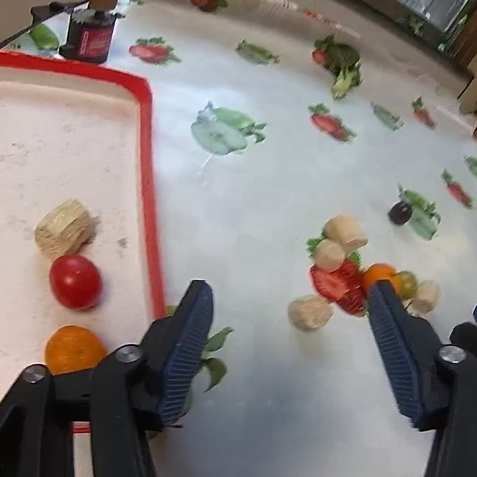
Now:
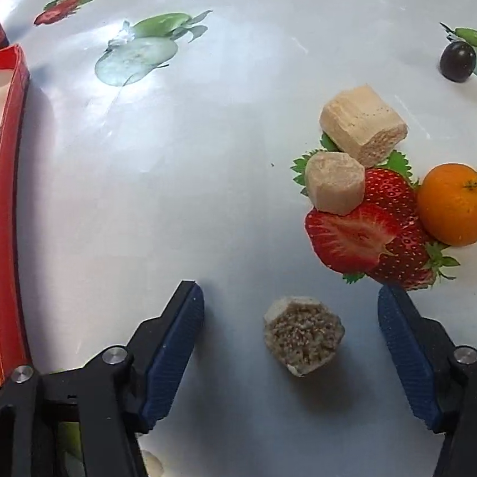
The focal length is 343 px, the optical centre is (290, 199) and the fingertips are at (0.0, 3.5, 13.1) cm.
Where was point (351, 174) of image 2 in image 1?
[339, 253]
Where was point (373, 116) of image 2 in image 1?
[354, 231]
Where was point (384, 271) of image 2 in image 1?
[342, 303]
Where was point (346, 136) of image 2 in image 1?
[339, 236]
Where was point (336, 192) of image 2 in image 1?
[332, 260]
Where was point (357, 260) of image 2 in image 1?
[330, 295]
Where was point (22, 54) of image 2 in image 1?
[151, 91]
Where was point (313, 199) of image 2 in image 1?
[316, 260]
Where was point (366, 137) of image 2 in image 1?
[348, 240]
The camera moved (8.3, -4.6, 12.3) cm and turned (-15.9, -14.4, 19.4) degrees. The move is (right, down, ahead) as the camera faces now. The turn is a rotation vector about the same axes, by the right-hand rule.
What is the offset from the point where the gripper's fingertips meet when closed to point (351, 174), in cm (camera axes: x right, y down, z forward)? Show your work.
Same point in image 1: (339, 253)
Lens distortion: small
With the camera's turn undone = (339, 253) rotated by (15.9, 14.4, -19.4) degrees = (431, 123)
Shift in x = 431 - 351 = 80 px
Pixels from centre = 431 - 290 = 141 px
Depth = (focal length * move right - pixels from centre * move ahead) / shift = (343 * 8.3 - 141 * 12.3) / 80 = (2846.9 - 1734.3) / 80 = 1112.6 / 80 = 13.9 cm
Right of the camera = (x - centre x) * depth / focal length = (351 - 290) * 13.9 / 343 = 2.5 cm
Down from the camera = (y - centre y) * depth / focal length = (174 - 199) * 13.9 / 343 = -1.0 cm
From the fingertips = (right, down, depth) - fingertips = (2.5, -1.0, 13.9) - (0.0, 3.5, 13.1) = (2.5, -4.5, 0.8) cm
Is that point where the fingertips would close? no
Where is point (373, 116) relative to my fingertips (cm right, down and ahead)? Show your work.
Same point in image 1: (354, 231)
Lens distortion: small
With the camera's turn undone = (354, 231) rotated by (15.9, 14.4, -19.4) degrees = (442, 93)
Shift in x = 442 - 373 = 69 px
Pixels from centre = 442 - 290 = 152 px
Depth = (focal length * move right - pixels from centre * move ahead) / shift = (343 * 8.3 - 152 * 12.3) / 69 = (2846.9 - 1869.6) / 69 = 977.3 / 69 = 14.2 cm
Right of the camera: about 3.6 cm
Down from the camera: about -3.6 cm
From the fingertips = (right, down, depth) - fingertips = (3.6, -3.6, 14.2) - (0.0, 3.5, 13.1) = (3.6, -7.1, 1.1) cm
Is that point where the fingertips would close? no
